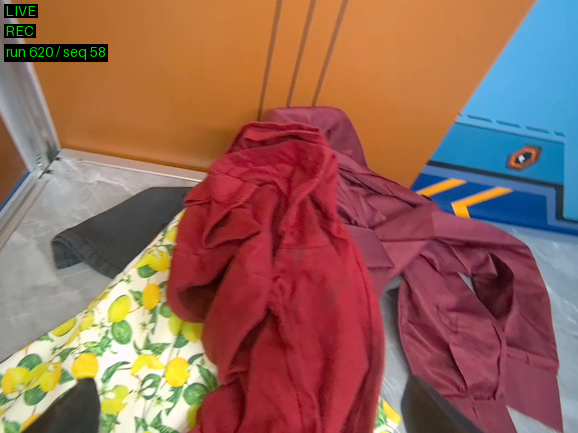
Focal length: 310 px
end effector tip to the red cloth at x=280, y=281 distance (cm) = 16
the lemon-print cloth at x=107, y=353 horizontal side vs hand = left
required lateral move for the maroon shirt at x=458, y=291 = right
